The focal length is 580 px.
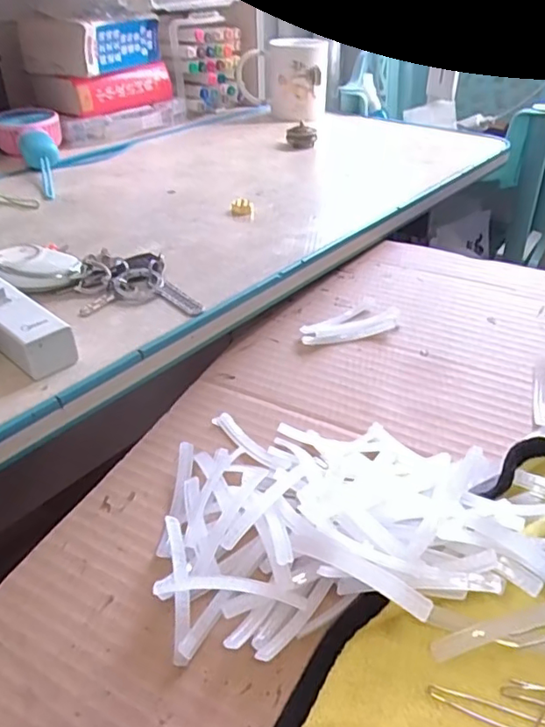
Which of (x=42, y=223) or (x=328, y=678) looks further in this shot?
(x=42, y=223)

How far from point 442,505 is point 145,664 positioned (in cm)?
14.6

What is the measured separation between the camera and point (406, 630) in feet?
0.802

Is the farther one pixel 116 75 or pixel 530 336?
pixel 116 75

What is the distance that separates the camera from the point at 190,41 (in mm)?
817

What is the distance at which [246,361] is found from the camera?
40.2 centimetres

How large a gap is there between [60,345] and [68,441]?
0.349 ft

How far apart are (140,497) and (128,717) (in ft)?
0.362

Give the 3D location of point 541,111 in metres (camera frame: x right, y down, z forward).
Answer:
(0.347, -0.324, 0.741)

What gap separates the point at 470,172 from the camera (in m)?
0.623

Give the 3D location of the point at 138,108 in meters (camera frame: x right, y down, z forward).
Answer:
(-0.184, -0.350, 0.788)

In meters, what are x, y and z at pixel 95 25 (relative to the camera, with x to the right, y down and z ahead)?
(-0.208, -0.396, 0.674)

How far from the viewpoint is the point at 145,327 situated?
36.4cm

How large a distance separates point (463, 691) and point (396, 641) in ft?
0.099

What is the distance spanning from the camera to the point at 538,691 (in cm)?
22.3

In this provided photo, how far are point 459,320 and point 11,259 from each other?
0.326m

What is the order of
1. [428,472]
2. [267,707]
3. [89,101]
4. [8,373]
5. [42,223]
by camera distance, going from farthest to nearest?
[89,101] → [42,223] → [8,373] → [428,472] → [267,707]

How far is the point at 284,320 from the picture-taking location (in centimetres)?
43.7

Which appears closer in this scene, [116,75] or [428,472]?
[428,472]

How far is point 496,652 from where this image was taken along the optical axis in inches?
9.30

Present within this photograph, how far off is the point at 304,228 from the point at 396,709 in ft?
1.243

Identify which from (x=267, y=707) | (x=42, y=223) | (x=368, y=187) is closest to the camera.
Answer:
(x=267, y=707)

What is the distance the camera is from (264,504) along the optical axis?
27.9cm
